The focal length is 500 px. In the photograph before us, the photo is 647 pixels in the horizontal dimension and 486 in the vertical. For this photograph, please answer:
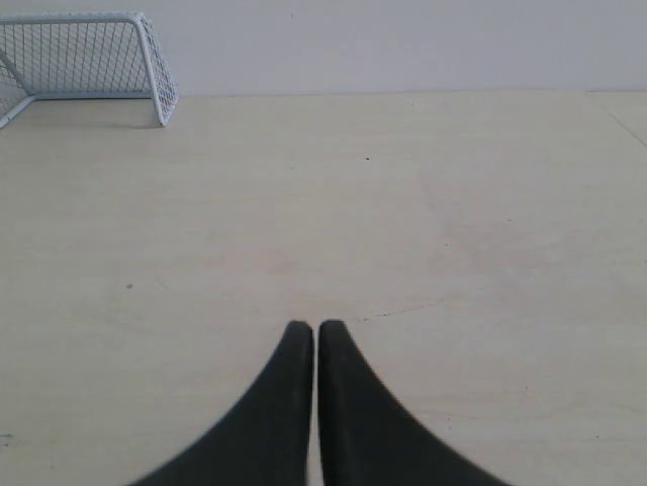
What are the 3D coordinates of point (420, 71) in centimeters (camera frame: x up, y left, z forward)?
(19.3, -12.6, 64.0)

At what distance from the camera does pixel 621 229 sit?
1.394 ft

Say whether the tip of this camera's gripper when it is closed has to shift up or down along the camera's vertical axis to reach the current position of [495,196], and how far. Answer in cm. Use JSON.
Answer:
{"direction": "up", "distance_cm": 5.6}

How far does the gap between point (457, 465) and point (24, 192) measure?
519 mm

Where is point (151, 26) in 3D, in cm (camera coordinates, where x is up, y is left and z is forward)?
(21.5, 18.8, 55.4)

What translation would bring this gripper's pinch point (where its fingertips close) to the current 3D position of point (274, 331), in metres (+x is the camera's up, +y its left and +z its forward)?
(-0.043, 0.032, 0.220)

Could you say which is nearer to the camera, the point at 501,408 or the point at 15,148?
the point at 501,408

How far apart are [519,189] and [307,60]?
309 millimetres

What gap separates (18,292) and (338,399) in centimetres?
37.2

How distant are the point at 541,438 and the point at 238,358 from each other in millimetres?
184

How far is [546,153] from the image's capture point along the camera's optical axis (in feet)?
1.73

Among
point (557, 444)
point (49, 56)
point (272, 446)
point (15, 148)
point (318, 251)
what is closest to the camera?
point (272, 446)

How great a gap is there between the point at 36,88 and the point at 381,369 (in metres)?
0.58

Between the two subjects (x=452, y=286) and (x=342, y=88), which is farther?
(x=342, y=88)

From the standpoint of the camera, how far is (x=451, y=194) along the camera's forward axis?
18.45 inches

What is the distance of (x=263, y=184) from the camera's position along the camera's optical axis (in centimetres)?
48.7

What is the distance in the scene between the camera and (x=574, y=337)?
0.33 metres

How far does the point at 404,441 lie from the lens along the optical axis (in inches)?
2.73

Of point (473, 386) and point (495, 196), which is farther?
point (495, 196)

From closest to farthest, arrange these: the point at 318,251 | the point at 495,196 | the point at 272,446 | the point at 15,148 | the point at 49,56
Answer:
the point at 272,446 < the point at 318,251 < the point at 495,196 < the point at 15,148 < the point at 49,56

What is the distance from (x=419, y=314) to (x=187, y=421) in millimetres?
166

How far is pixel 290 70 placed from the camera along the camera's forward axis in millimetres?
637

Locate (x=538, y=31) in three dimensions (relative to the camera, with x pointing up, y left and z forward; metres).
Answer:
(0.230, -0.262, 0.609)

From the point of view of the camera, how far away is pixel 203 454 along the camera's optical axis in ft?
0.21

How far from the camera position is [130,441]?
28.0cm

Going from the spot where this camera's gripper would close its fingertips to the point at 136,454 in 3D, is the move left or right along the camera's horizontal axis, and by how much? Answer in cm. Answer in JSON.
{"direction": "left", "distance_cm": 10.0}

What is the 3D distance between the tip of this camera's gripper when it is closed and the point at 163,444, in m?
0.20
